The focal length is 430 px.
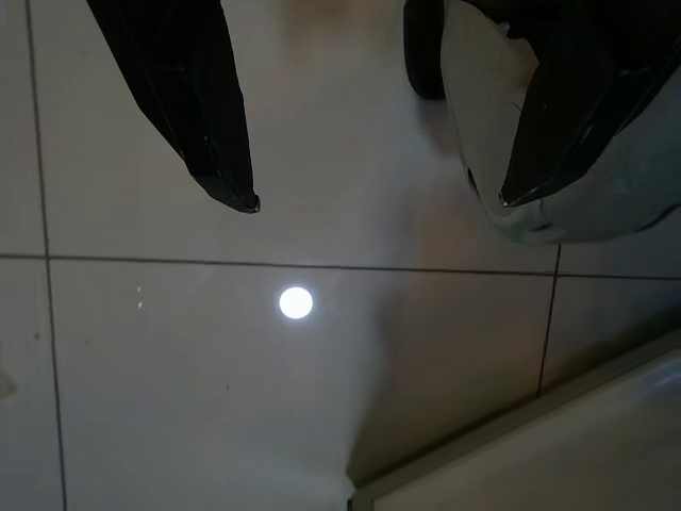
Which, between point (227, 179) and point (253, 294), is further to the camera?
point (253, 294)

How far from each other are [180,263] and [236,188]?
0.44 meters

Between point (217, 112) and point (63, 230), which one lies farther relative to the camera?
point (63, 230)

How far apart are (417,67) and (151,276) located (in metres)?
0.38

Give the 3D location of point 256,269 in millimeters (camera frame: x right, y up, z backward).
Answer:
(-98, -22, -503)

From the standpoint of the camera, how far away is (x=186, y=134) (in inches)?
3.08

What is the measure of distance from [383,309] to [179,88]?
45.5cm

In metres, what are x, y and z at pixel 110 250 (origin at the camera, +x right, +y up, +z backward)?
(-0.266, 0.000, -0.495)

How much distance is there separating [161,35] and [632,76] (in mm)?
75

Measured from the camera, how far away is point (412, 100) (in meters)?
0.49

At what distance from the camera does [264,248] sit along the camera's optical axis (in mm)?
506

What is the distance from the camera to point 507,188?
0.12m

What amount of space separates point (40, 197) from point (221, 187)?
0.49 m

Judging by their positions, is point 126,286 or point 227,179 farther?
point 126,286

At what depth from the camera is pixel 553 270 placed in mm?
541

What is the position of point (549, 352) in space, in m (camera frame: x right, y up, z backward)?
(0.260, -0.127, -0.536)

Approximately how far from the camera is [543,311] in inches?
21.23

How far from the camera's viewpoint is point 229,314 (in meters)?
0.49

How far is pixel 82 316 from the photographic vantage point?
0.49 metres

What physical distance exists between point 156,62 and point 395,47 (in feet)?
1.54

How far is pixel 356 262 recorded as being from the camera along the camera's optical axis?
0.51 m
